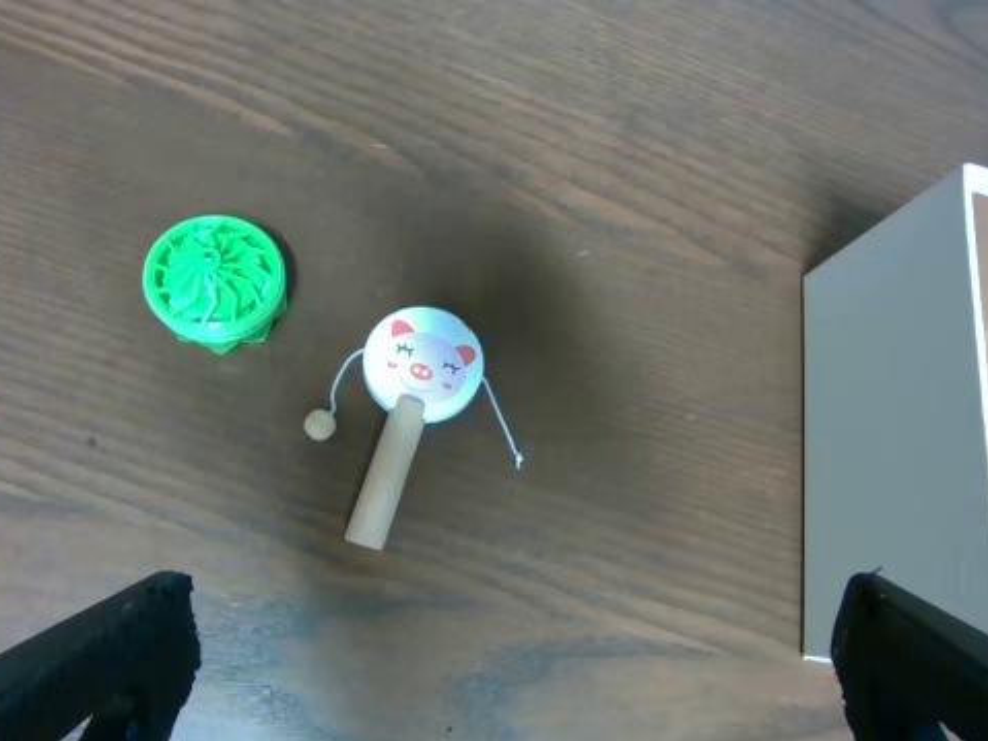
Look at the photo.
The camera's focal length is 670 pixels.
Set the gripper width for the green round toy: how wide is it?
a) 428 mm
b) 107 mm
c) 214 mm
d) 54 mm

d)

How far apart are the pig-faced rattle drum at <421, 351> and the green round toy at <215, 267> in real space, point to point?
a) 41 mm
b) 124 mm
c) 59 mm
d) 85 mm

d)

